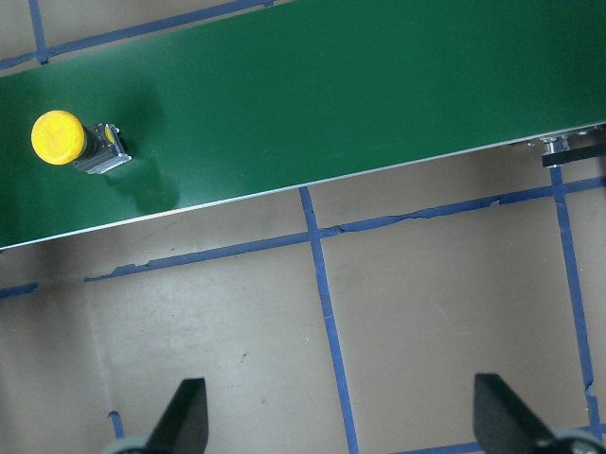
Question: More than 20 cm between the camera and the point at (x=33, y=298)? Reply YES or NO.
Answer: YES

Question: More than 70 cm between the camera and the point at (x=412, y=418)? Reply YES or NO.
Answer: NO

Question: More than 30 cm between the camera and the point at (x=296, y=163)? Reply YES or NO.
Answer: YES

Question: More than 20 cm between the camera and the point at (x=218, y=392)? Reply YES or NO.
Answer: YES

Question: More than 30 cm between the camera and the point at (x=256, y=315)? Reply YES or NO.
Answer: YES

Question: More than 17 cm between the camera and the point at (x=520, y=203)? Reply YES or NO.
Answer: YES

